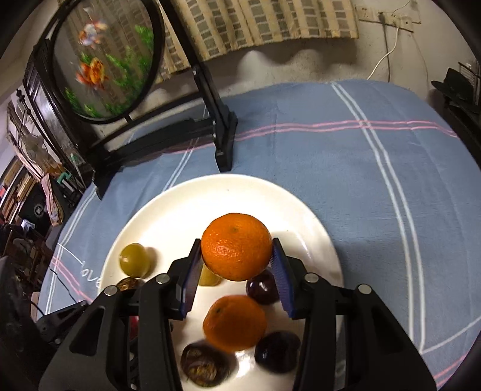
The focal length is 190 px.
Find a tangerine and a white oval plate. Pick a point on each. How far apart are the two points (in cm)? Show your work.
Tangerine: pixel (236, 243), depth ≈ 10.1 cm
White oval plate: pixel (167, 226), depth ≈ 21.7 cm
Offset across the image ≈ 8.7 cm
Depth offset = 21.7 - 10.1 = 11.6 cm
Distance = √(offset across the image² + depth offset²) = √(8.7² + 11.6²) = 14.5 cm
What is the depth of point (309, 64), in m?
0.646
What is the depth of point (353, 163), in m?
0.182
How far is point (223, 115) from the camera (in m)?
0.283
